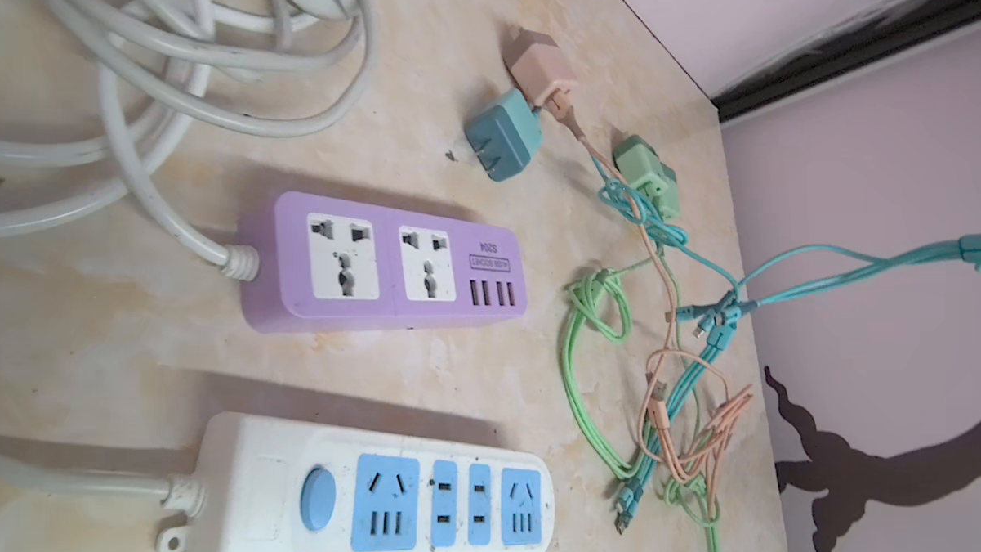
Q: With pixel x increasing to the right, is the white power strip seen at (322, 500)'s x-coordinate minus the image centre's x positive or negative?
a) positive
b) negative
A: b
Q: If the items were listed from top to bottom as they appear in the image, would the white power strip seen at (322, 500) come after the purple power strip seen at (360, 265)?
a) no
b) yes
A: b
